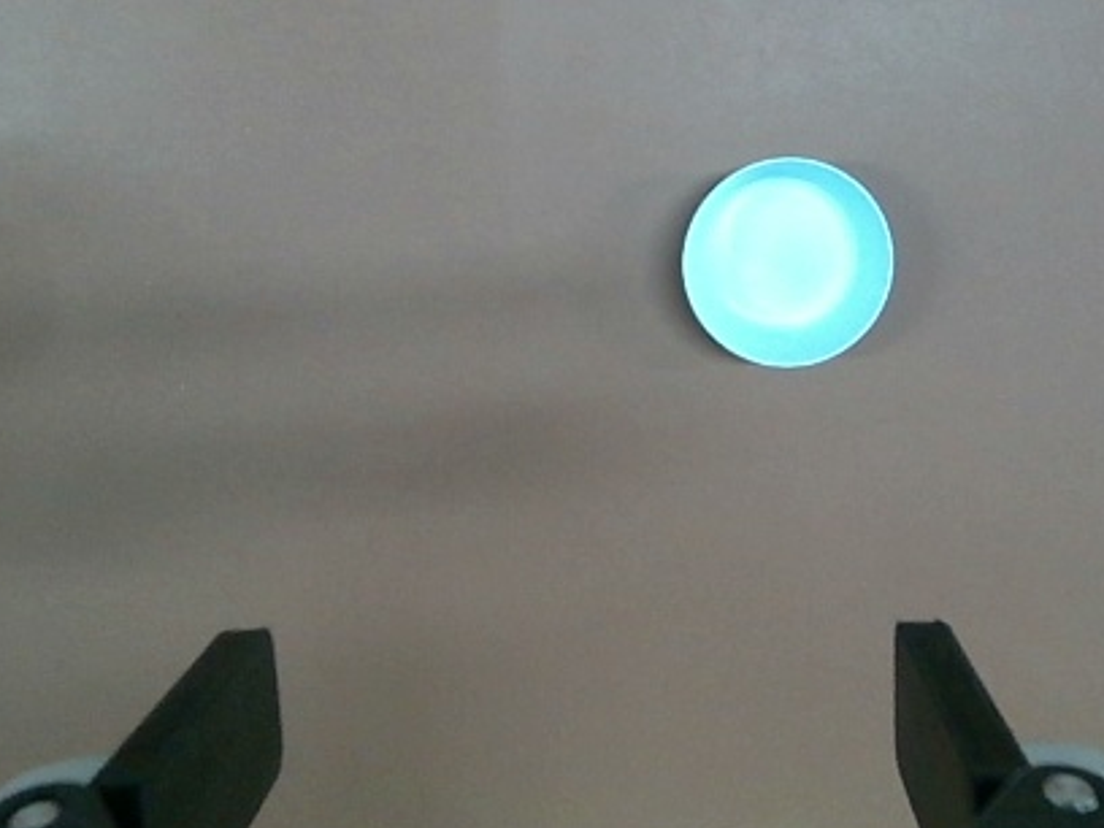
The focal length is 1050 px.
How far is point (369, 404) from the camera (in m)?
0.658
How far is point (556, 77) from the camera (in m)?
0.630
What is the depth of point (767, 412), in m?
0.654
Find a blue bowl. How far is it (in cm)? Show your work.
Pixel: (791, 255)
Edge pixels: (683, 262), (891, 262)
Apparent span = 891 − 683 = 208 px
True span ≈ 12.2 cm
Distance from the camera = focal length × true span / apparent span = 1050 × 12.2 / 208 = 61.6 cm
